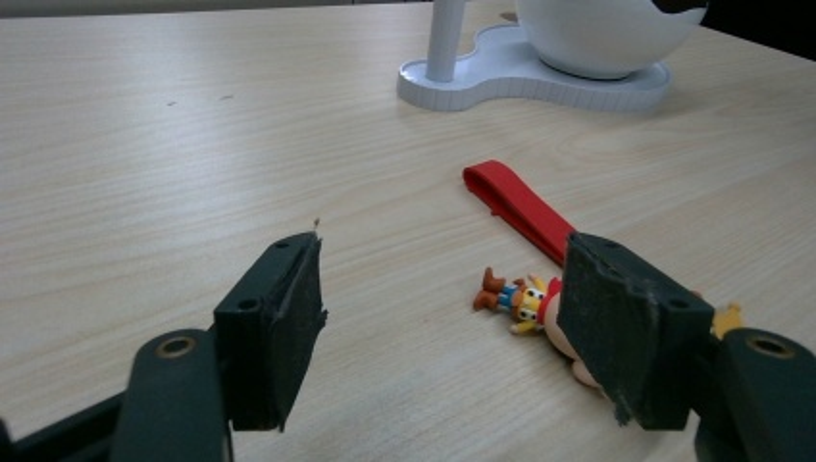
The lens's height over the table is 12 cm.
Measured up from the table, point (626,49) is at 4 cm.
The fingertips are 4 cm off the table.
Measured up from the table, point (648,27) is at 6 cm.
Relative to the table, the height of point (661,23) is 6 cm.
